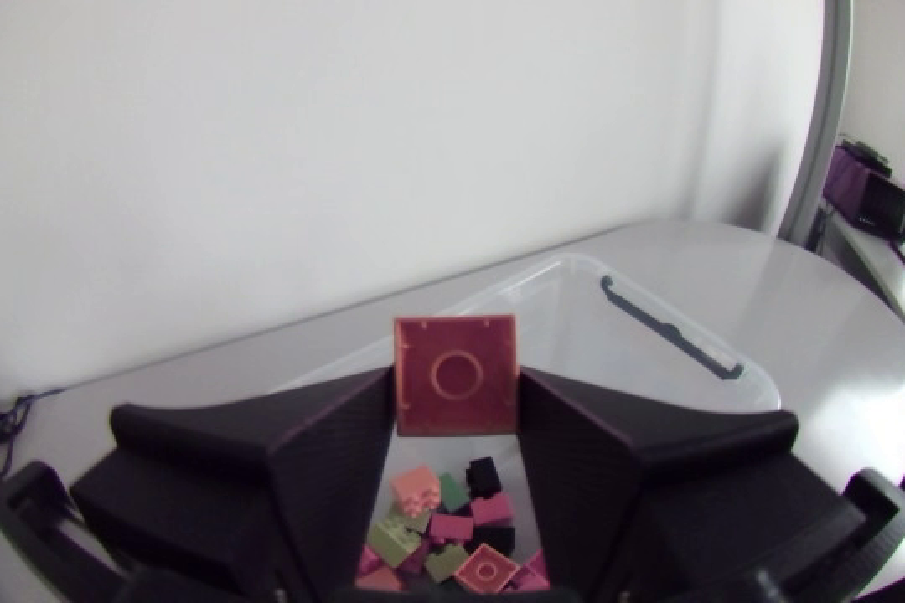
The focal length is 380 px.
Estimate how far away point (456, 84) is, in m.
0.41
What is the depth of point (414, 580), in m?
0.21
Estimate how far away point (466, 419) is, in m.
0.10
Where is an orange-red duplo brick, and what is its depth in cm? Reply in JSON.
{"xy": [456, 372], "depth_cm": 9.7}
